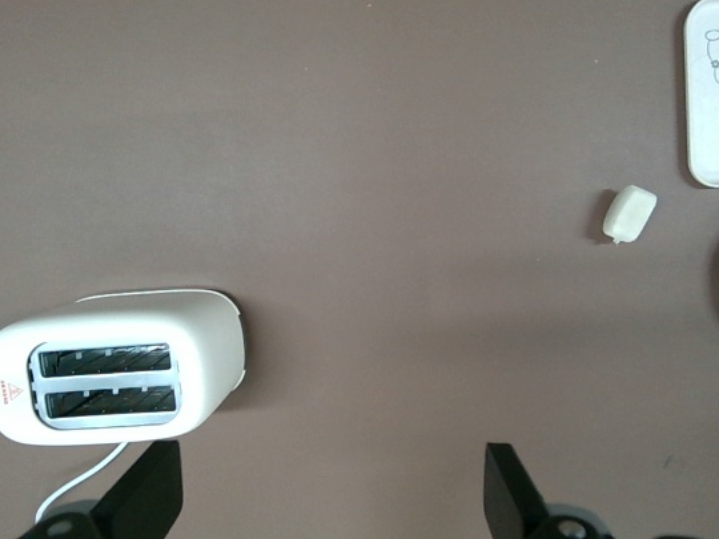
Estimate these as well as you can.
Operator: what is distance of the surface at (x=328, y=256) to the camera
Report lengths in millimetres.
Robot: The surface at (x=328, y=256) sits about 642mm away.
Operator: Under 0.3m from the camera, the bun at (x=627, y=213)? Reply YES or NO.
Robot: NO.
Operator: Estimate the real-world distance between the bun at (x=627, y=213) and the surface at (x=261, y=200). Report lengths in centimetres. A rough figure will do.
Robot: Looks like 43cm.
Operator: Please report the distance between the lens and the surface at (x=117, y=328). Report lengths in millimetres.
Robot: Depth: 503mm.
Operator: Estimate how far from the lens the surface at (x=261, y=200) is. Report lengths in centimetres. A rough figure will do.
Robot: Looks like 64cm.
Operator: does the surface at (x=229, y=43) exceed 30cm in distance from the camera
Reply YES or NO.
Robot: YES.
